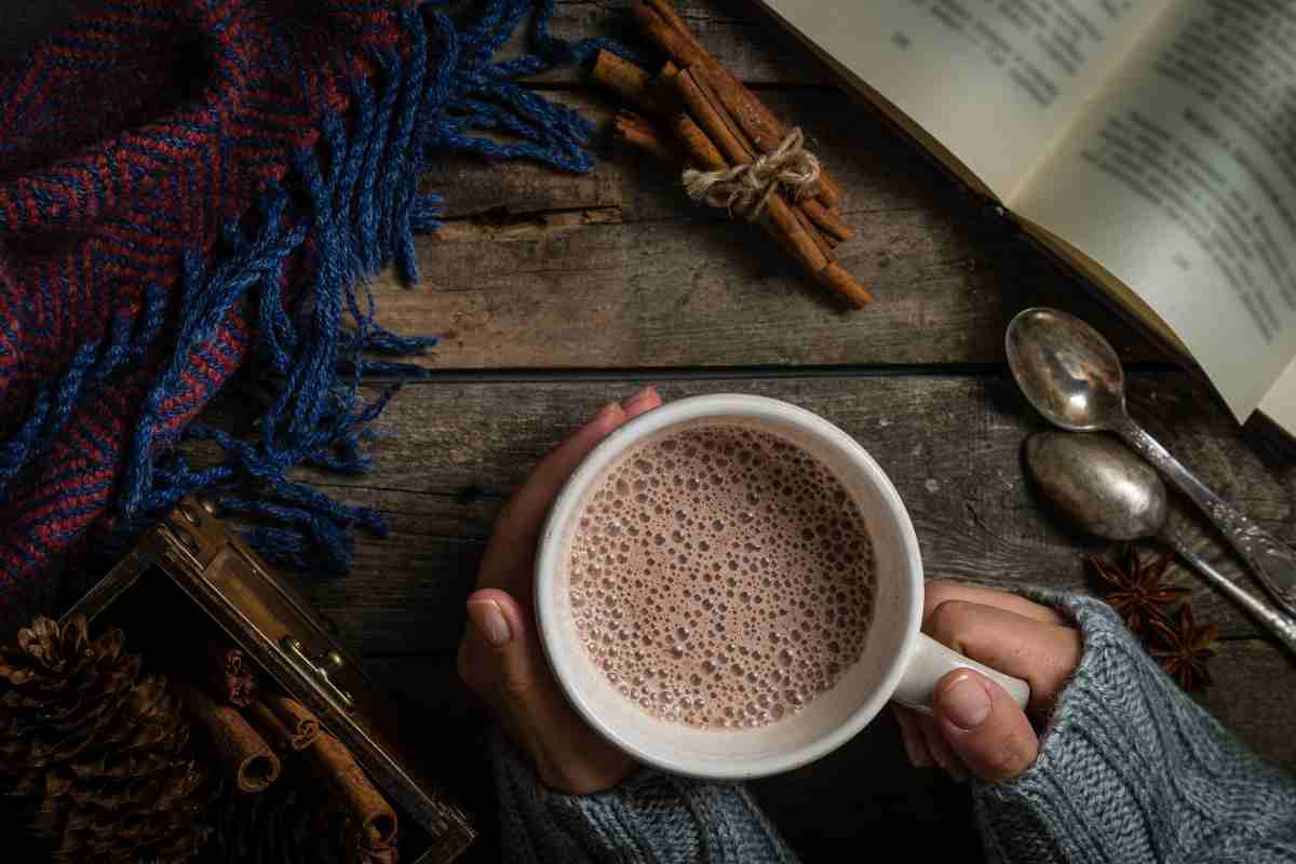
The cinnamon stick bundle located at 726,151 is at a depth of 49.6 cm.
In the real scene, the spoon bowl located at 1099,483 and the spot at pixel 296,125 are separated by 24.9 cm, point to point.
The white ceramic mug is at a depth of 43.7 cm.
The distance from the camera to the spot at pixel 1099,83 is 50.6 cm.
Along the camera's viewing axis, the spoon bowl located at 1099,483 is 50.8 cm out.
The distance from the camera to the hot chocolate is 45.3 cm.
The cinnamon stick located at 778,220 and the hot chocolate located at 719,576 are 10.9 cm apart.
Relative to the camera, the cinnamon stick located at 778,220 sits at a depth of 50.0 cm.
